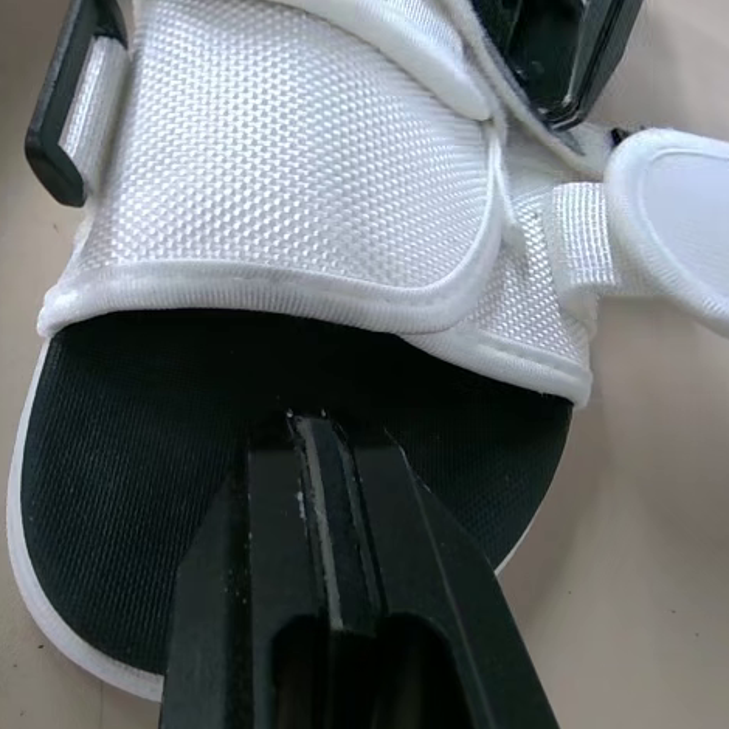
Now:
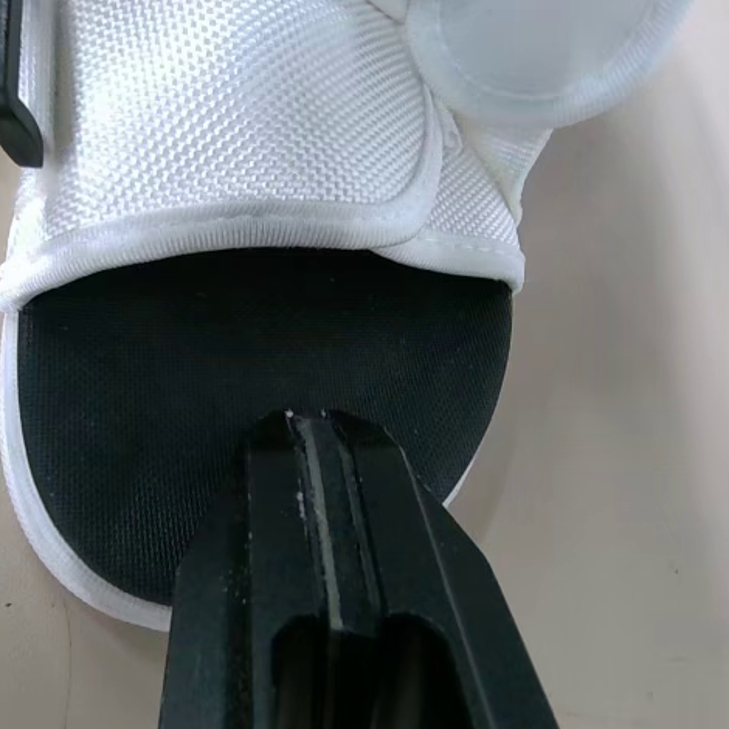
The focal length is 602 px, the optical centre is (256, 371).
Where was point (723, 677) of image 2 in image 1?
out of view
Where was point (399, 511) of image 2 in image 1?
on the gripper
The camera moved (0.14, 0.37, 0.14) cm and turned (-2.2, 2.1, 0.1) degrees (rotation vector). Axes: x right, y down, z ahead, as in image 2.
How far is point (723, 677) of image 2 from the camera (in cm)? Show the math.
Same point in image 1: out of view, so can't triangulate
Depth ≈ 13.6 cm
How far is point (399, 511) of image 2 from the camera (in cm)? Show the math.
Same point in image 1: it moves with the camera, so can't triangulate
Depth ≈ 6.5 cm
